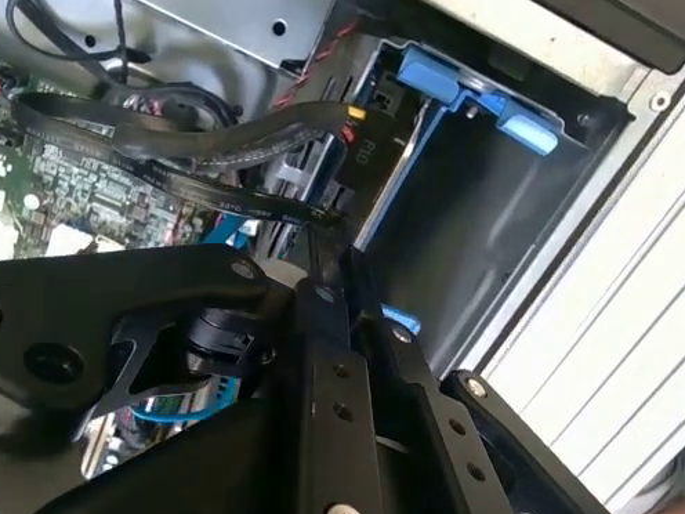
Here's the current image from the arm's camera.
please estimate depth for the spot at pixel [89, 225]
Estimated at 30.3 centimetres.
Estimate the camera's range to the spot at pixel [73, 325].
Somewhere near 7.5 centimetres.
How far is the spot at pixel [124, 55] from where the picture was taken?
That's 27.1 centimetres.
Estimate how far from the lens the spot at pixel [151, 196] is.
29.8 centimetres.
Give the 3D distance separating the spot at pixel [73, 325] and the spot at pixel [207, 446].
approx 2.6 centimetres
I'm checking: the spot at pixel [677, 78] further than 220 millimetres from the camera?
no
